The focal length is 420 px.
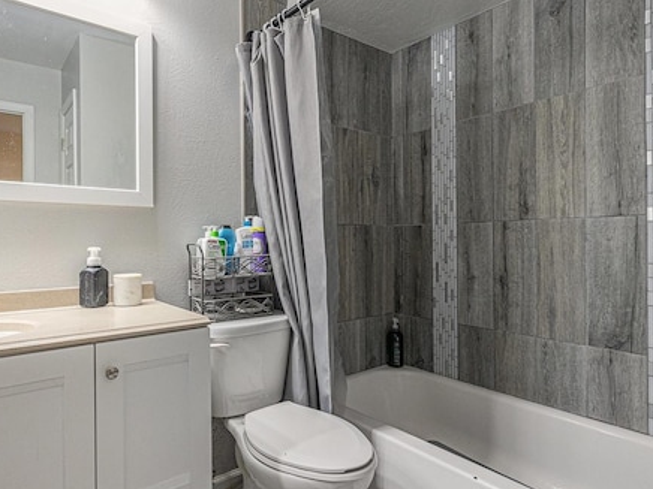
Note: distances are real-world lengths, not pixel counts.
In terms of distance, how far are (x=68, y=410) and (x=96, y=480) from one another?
207mm

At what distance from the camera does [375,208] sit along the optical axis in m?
2.34

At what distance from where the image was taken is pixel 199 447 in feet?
3.89

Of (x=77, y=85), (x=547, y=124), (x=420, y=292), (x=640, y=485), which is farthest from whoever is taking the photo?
(x=420, y=292)

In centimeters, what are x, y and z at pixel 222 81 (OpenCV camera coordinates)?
(-45, -70, 174)

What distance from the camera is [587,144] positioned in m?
1.81

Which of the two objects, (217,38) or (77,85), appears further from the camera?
(217,38)

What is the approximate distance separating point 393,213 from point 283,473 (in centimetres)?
158

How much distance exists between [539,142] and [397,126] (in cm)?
76

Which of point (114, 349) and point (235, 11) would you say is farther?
point (235, 11)

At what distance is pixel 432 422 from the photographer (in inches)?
86.4

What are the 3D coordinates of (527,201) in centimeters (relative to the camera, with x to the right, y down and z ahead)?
(88, -19, 197)

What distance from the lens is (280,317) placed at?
63.4 inches

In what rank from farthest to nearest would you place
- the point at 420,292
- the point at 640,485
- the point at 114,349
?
the point at 420,292 → the point at 640,485 → the point at 114,349

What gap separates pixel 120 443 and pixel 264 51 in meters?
1.46

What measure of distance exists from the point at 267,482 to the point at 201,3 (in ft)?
5.91

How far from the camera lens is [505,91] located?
204 cm

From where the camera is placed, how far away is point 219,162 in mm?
1735

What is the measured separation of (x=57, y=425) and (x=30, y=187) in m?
0.75

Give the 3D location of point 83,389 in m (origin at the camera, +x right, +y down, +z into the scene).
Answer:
(-0.60, 0.36, 0.96)

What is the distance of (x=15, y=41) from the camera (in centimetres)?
124

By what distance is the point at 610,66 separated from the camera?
1763 millimetres

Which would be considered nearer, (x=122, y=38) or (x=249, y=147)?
(x=122, y=38)
